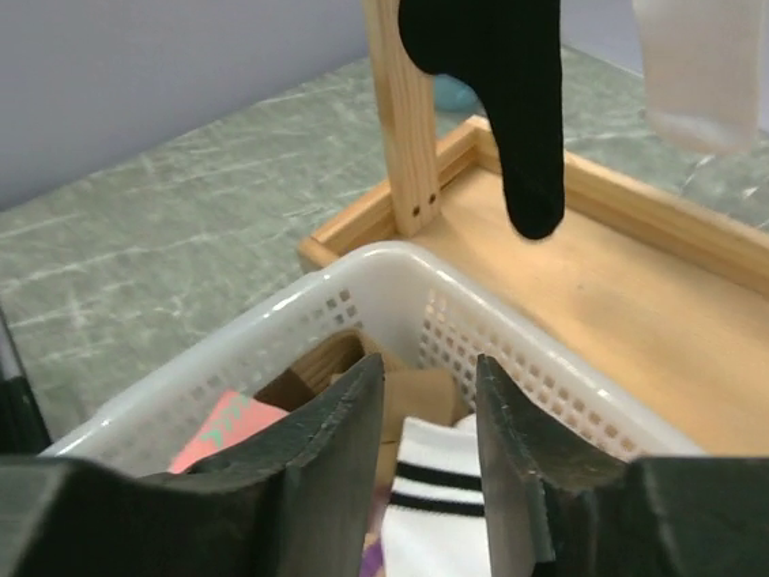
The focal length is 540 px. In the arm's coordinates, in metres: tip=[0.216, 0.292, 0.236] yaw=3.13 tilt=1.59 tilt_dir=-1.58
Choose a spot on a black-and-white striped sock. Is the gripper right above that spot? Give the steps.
Black-and-white striped sock: pixel (433, 528)
Spot straight below the gripper: (454, 547)
Gap right in the image ≈ -0.011 m
Gap up in the image ≈ 0.010 m
Image right, in the arm's axes = (cos(yaw), sin(yaw)) = (cos(3.13), sin(3.13)) = (-1.000, 0.012)
Image up, in the arm's axes = (-sin(yaw), cos(yaw)) = (-0.012, -1.000)
Move = gap right · image right + gap up · image up = -0.011 · (-1.000, 0.012) + 0.010 · (-0.012, -1.000) = (0.011, -0.010) m
New position = tip + move = (0.216, 0.292) + (0.011, -0.010) = (0.227, 0.282) m
Distance to move = √(0.011² + (-0.010)²) = 0.015 m
Lined up (within 0.02 m)? 0.015 < 0.02, so yes
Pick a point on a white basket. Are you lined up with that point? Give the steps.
White basket: pixel (388, 290)
Spot straight below the gripper: (454, 547)
Gap right in the image ≈ -0.042 m
Gap up in the image ≈ 0.153 m
Image right, in the arm's axes = (cos(yaw), sin(yaw)) = (cos(3.13), sin(3.13)) = (-1.000, 0.012)
Image up, in the arm's axes = (-sin(yaw), cos(yaw)) = (-0.012, -1.000)
Move = gap right · image right + gap up · image up = -0.042 · (-1.000, 0.012) + 0.153 · (-0.012, -1.000) = (0.040, -0.154) m
New position = tip + move = (0.216, 0.292) + (0.040, -0.154) = (0.256, 0.138) m
Distance to move = √(0.040² + (-0.154)²) = 0.159 m
Lined up (within 0.02 m)? 0.159 ≥ 0.02, so no
